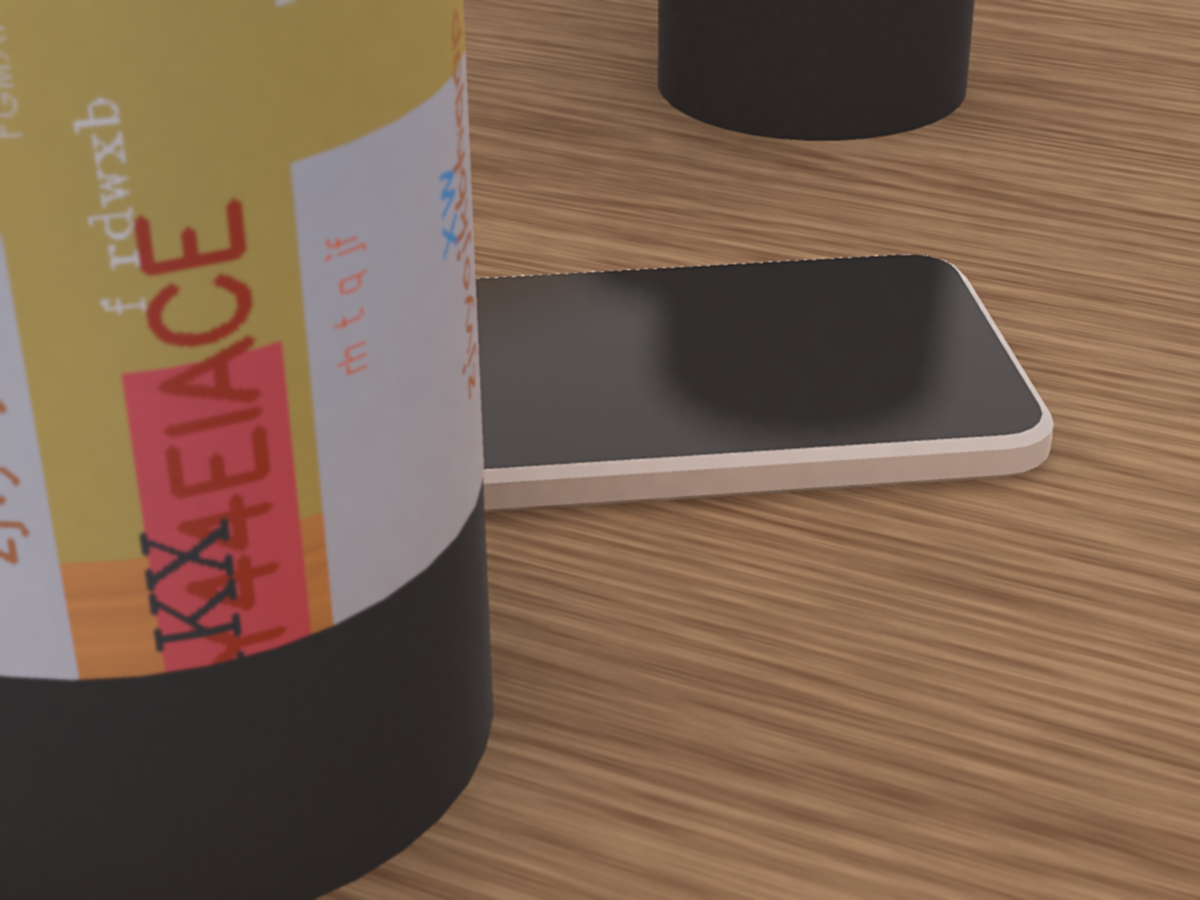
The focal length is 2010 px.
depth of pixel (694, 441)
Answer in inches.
About 13.2 in
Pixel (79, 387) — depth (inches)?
About 8.2 in
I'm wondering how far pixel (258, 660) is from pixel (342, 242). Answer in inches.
About 2.0 in
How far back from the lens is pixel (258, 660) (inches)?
About 9.1 in
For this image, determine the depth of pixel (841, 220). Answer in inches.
About 16.9 in
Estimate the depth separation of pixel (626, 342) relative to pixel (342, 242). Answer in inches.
About 5.9 in
